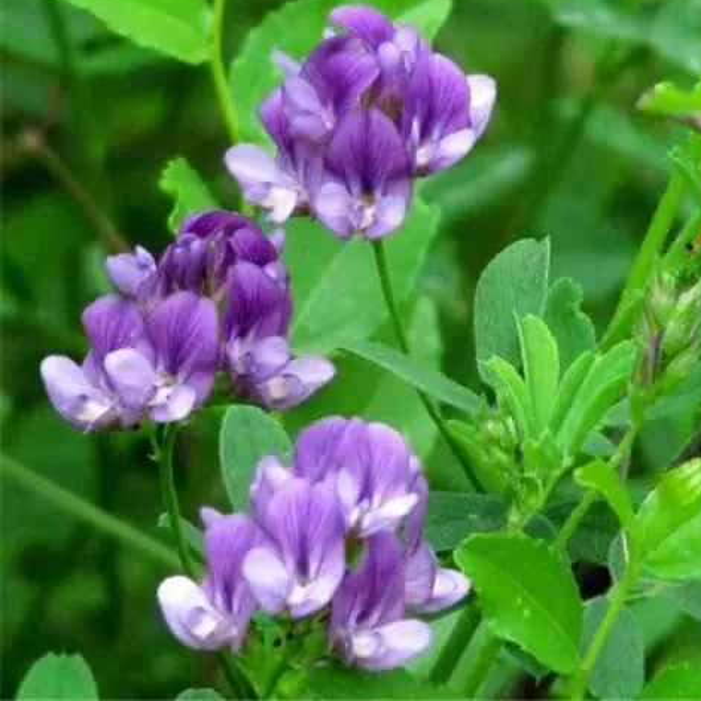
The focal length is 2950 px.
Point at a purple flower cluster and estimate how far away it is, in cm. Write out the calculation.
Location: (322, 551)
Edges: (164, 610), (423, 512)
Span in pixels = √((423 − 164)² + (610 − 512)²) = 277 px
Actual span ≈ 2.1 cm
Depth = focal length × actual span / span in pixels = 2950 × 2.1 / 277 = 22.4 cm
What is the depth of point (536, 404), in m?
0.234
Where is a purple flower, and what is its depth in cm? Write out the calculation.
Location: (267, 343)
Edges: (234, 265), (293, 405)
Span in pixels = √((293 − 234)² + (405 − 265)²) = 152 px
Actual span ≈ 1.2 cm
Depth = focal length × actual span / span in pixels = 2950 × 1.2 / 152 = 23.3 cm
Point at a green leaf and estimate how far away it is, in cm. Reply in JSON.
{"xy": [313, 24], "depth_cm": 29.7}
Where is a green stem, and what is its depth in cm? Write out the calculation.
Location: (408, 353)
Edges: (372, 243), (477, 490)
Span in pixels = √((477 − 372)² + (490 − 243)²) = 268 px
Actual span ≈ 2.2 cm
Depth = focal length × actual span / span in pixels = 2950 × 2.2 / 268 = 24.2 cm
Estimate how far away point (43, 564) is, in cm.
39.8
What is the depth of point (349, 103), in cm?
23.7
